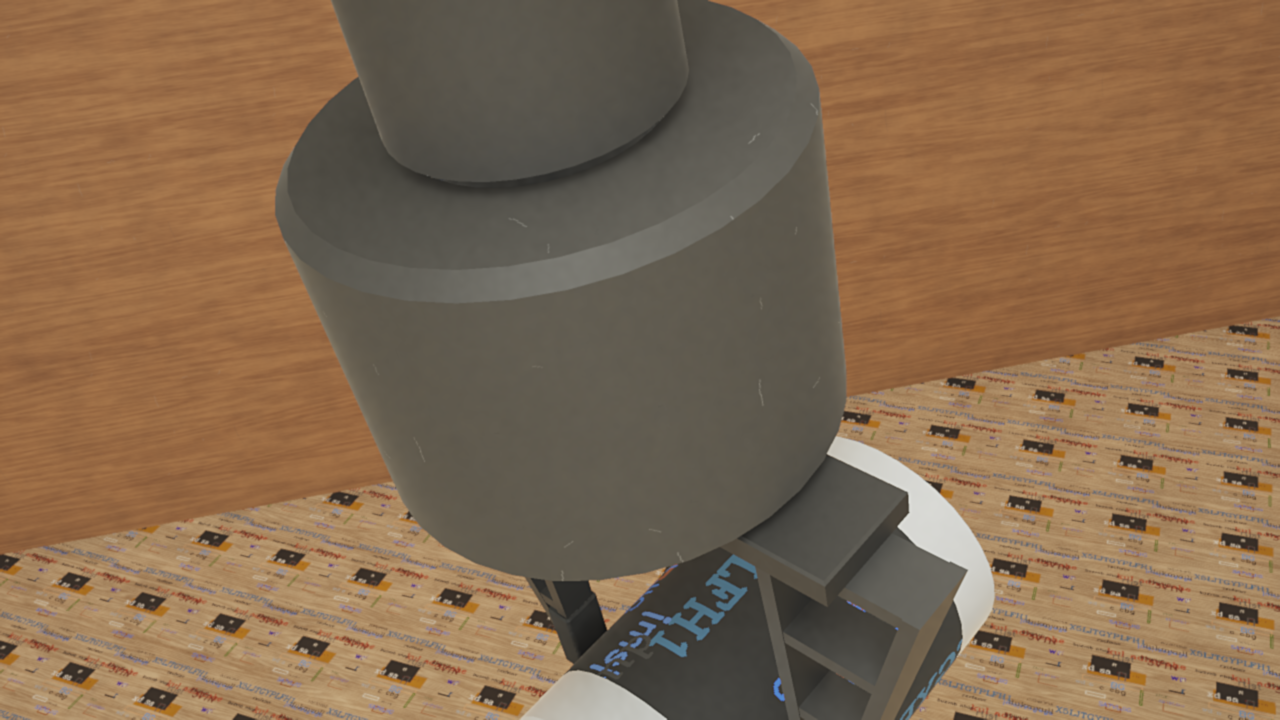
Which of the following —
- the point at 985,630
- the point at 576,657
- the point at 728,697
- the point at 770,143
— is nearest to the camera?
the point at 770,143

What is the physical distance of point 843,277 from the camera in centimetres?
206.1

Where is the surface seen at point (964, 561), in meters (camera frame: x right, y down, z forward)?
(0.078, 0.049, 0.297)

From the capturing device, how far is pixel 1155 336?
7.416 feet

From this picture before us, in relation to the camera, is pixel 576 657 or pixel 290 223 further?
pixel 576 657

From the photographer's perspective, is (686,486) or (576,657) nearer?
(686,486)

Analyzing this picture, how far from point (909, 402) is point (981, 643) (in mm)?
577

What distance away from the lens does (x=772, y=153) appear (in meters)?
0.164

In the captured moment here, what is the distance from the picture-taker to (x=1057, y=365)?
2.221 m

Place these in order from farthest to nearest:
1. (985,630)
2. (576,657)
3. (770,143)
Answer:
(985,630), (576,657), (770,143)

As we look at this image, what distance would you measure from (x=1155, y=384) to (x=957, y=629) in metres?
2.024

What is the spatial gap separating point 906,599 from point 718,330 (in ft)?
0.180

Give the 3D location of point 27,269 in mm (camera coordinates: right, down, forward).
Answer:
(-886, -131, 1780)

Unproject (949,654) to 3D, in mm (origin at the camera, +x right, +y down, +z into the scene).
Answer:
(75, 71, 299)

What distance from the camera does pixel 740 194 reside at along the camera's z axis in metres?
0.159

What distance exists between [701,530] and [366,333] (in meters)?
0.058

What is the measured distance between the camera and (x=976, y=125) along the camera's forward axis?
1960 millimetres

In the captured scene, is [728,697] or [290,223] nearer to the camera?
[290,223]

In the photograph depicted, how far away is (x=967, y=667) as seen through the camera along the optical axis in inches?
64.78

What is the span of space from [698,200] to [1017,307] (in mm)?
2113

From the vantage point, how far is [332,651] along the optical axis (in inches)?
69.70

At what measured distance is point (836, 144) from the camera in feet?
6.331

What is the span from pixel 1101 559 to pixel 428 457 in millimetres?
1783
